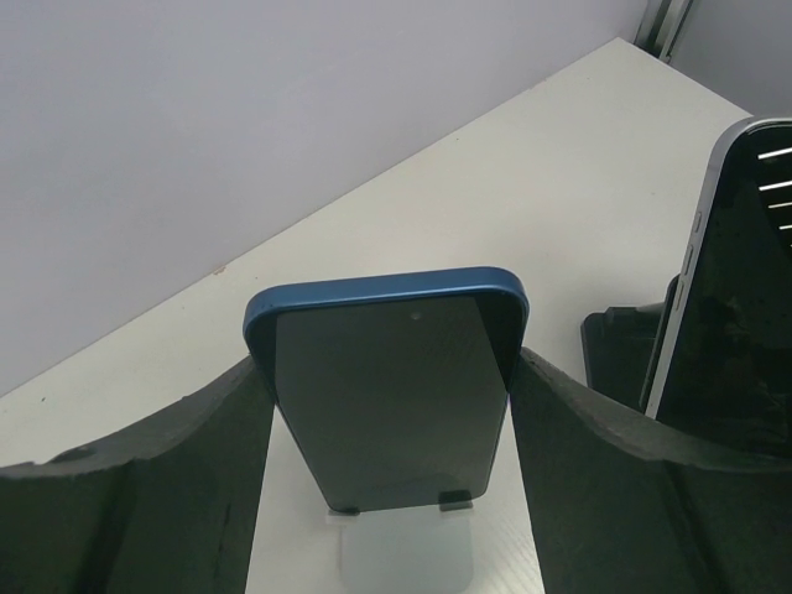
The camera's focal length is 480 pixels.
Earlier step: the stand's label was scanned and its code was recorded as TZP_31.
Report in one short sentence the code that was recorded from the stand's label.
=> The code recorded from the stand's label was TZP_31.
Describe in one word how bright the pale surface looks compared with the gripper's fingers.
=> Brighter
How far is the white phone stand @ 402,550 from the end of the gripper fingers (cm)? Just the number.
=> 14.8
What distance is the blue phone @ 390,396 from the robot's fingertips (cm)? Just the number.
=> 1.3
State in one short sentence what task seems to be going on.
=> The gripper seems to be placing a phone on a stand or picking it up from one.
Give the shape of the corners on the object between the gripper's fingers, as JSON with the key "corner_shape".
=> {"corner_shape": "rounded"}
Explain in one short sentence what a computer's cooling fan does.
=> It moves air through the computer to carry heat away from its parts.
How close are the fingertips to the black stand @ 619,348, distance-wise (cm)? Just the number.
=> 18.9
